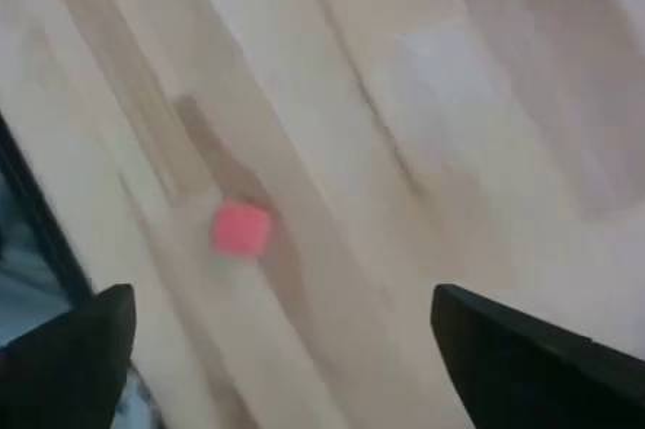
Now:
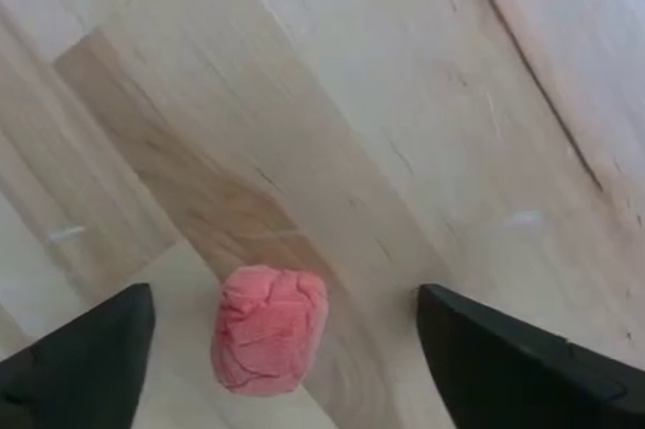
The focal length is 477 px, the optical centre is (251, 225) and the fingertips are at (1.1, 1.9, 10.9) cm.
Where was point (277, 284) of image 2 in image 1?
[245, 208]
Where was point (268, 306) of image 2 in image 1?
[243, 221]
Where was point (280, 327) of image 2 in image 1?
[246, 231]
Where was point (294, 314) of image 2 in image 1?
[253, 226]
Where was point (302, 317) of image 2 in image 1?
[256, 228]
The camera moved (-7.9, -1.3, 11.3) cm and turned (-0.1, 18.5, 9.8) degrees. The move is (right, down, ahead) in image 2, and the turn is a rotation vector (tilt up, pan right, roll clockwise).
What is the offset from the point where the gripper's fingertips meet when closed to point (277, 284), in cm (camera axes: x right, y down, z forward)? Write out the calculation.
In image 1: (245, 208)
Lens distortion: small
Without the rotation = (245, 208) rotated by (0.1, -18.5, -9.8) degrees = (82, 221)
Parallax in x = 82 - 277 = -195 px
Pixels from centre = 82 - 251 = -169 px
Depth = (focal length * move right - pixels from centre * move ahead) / parallax = (477 * (-7.9) - (-169) * 11.3) / (-195) = (-3768.3 - (-1909.7)) / (-195) = -1858.6 / (-195) = 9.5 cm
Right of the camera = (x - centre x) * depth / focal length = (277 - 251) * 9.5 / 477 = 0.5 cm
Down from the camera = (y - centre y) * depth / focal length = (284 - 225) * 9.5 / 477 = 1.2 cm
From the fingertips = (right, down, depth) - fingertips = (0.5, 1.2, 9.5) - (1.1, 1.9, 10.9) = (-0.6, -0.7, -1.4) cm
Between the fingers? maybe
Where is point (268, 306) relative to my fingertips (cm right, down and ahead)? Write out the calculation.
In image 1: (243, 221)
Lens distortion: small
Without the rotation = (243, 221) rotated by (0.1, -18.5, -9.8) degrees = (83, 235)
Parallax in x = 83 - 268 = -185 px
Pixels from centre = 83 - 251 = -168 px
Depth = (focal length * move right - pixels from centre * move ahead) / parallax = (477 * (-7.9) - (-168) * 11.3) / (-185) = (-3768.3 - (-1898.4)) / (-185) = -1869.9 / (-185) = 10.1 cm
Right of the camera = (x - centre x) * depth / focal length = (268 - 251) * 10.1 / 477 = 0.4 cm
Down from the camera = (y - centre y) * depth / focal length = (306 - 225) * 10.1 / 477 = 1.7 cm
From the fingertips = (right, down, depth) - fingertips = (0.4, 1.7, 10.1) - (1.1, 1.9, 10.9) = (-0.7, -0.2, -0.8) cm
Between the fingers? yes
